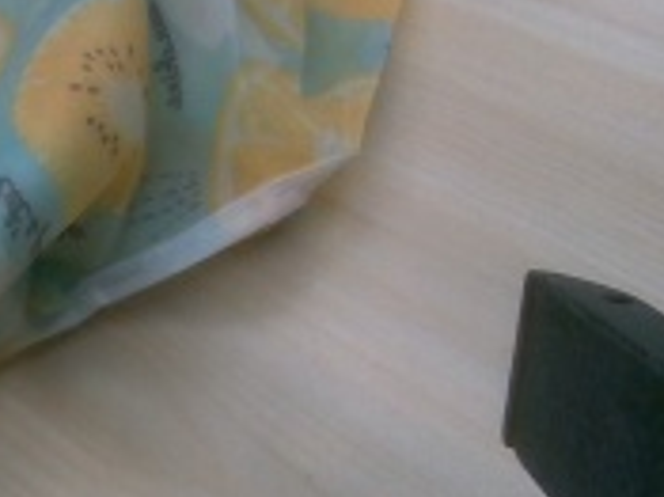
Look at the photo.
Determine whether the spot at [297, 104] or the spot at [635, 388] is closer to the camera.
spot at [635, 388]
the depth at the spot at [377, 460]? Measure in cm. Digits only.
16.5
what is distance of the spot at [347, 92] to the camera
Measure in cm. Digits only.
18.9
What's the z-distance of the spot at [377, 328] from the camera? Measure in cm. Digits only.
17.8
